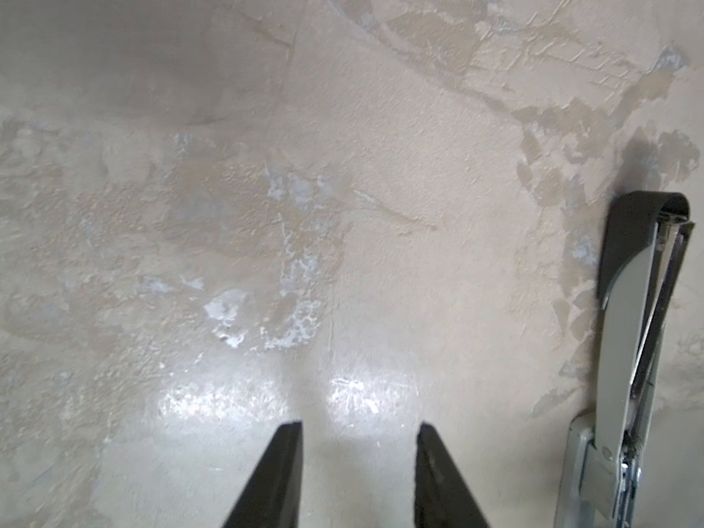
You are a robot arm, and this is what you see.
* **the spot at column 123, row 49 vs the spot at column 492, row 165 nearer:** the spot at column 123, row 49
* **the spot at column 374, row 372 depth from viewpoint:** 199 mm
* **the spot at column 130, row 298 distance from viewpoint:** 153 mm
